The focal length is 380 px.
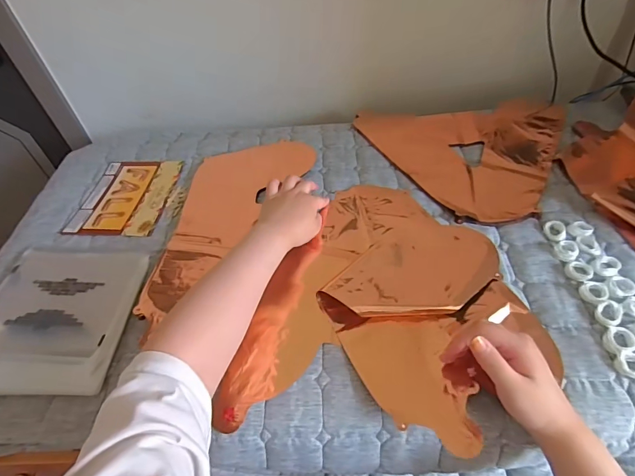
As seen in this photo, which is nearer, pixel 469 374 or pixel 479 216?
pixel 469 374

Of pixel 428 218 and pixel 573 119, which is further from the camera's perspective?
pixel 573 119

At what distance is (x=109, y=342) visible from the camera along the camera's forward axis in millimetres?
484

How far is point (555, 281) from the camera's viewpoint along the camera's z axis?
1.659ft

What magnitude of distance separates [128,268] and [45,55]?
2.034ft

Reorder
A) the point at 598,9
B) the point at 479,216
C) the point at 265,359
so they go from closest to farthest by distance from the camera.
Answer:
the point at 265,359, the point at 479,216, the point at 598,9

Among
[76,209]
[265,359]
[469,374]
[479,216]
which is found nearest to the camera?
[469,374]

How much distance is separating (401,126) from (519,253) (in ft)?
1.15

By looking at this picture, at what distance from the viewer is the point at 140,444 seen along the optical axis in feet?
0.89

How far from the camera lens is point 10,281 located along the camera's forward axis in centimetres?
55.2

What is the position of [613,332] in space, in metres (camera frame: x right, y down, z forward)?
(0.341, 0.109, 0.448)

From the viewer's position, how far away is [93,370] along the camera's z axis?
45.6cm

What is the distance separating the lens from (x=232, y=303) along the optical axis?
410 mm

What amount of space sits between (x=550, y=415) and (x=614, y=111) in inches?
24.97

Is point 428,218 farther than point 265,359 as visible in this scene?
Yes

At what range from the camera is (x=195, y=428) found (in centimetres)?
30.9

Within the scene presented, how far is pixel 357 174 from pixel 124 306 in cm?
43.3

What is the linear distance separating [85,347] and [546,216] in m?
0.67

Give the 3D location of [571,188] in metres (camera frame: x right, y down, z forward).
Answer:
(0.401, -0.080, 0.607)

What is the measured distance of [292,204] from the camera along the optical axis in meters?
0.54

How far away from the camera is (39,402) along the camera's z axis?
1.454ft

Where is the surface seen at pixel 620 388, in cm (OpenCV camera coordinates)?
(32.4, 16.1, 41.6)

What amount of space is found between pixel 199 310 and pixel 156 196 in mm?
376
